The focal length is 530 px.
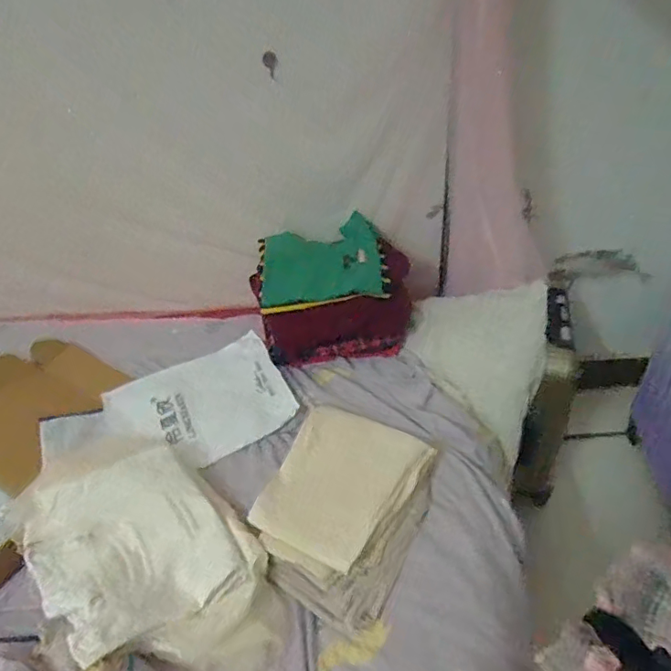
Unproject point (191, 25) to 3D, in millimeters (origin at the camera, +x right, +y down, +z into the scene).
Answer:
(-297, -640, 1089)

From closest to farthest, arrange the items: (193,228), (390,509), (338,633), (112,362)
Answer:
(338,633), (390,509), (112,362), (193,228)

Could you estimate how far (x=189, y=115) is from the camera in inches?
48.08

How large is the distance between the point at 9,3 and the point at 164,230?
566 millimetres

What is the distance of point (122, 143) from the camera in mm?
1293

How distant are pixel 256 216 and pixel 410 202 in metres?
0.40

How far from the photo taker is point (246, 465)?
3.336ft

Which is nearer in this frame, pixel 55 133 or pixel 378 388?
pixel 378 388

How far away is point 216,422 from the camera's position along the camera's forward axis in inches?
43.78

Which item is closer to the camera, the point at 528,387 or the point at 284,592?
the point at 284,592

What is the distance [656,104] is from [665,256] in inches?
19.66

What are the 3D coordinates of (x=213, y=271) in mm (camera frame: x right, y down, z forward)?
(-348, -183, 1503)

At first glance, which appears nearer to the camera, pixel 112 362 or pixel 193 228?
pixel 112 362

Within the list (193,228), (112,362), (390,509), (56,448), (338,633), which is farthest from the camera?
(193,228)

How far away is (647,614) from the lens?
0.33 m

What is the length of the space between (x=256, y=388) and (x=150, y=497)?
0.33m

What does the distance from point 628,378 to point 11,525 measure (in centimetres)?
159.3

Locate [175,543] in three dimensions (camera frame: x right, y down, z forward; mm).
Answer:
(-260, 339, 861)

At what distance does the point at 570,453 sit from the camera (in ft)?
4.98

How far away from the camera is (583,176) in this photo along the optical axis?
1.27m

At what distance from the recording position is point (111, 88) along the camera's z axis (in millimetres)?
1190

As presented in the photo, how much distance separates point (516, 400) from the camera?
3.612 ft

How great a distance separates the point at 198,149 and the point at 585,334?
1.18 meters
